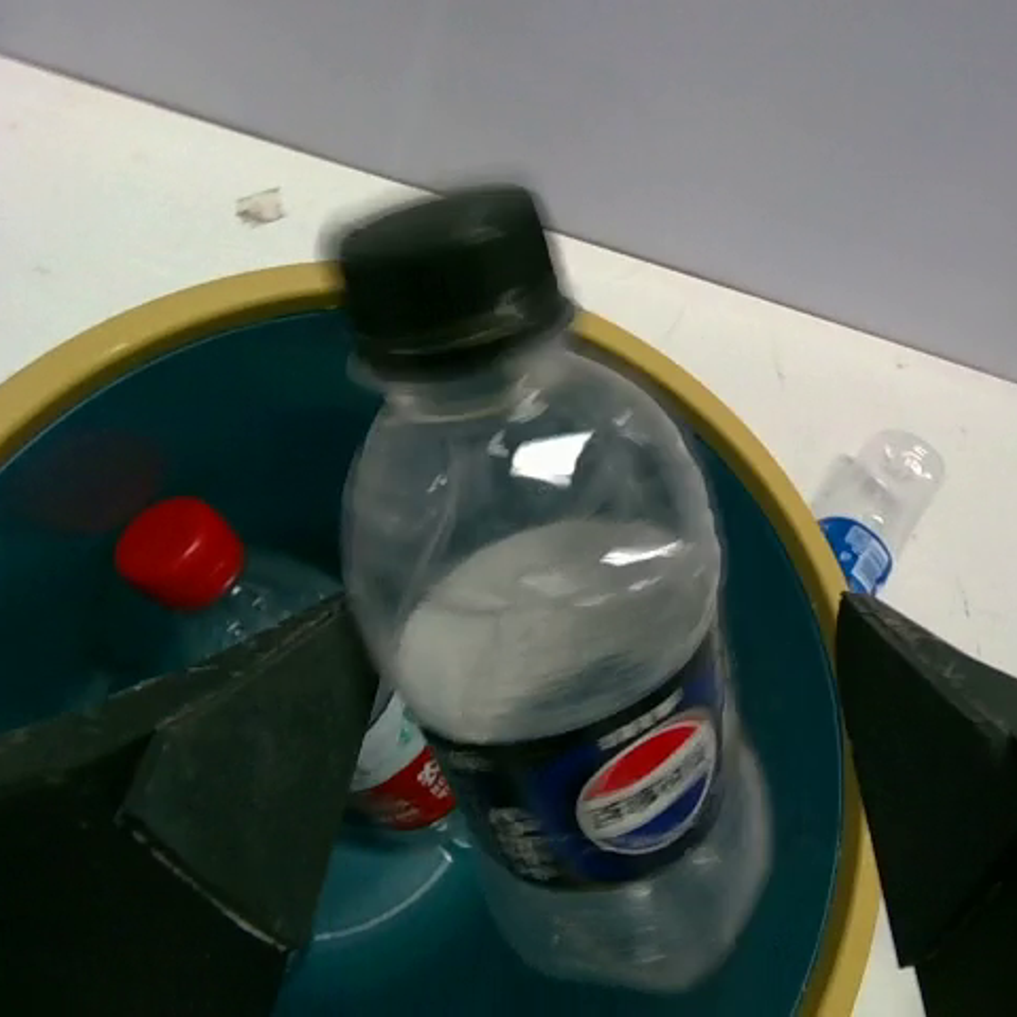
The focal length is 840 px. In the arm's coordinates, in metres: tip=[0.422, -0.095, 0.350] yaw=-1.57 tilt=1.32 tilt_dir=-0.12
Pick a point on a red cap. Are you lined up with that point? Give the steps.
Red cap: pixel (181, 556)
Spot straight below the gripper: (604, 610)
Offset right in the image ≈ -0.078 m
Offset up in the image ≈ 0.041 m
Image right, in the arm's axes = (cos(yaw), sin(yaw)) = (cos(-1.57), sin(-1.57)) = (0.001, -1.000)
Image up, in the arm's axes = (-sin(yaw), cos(yaw)) = (1.000, 0.001)
Move = offset right × image right + offset up × image up = -0.078 × (0.001, -1.000) + 0.041 × (1.000, 0.001) = (0.041, 0.078) m
Target = tip + move = (0.422, -0.095) + (0.041, 0.078) = (0.463, -0.017) m
Length of the move = √(0.041² + 0.078²) = 0.088 m
Lined up (within 0.02 m)? 0.088 ≥ 0.02, so no
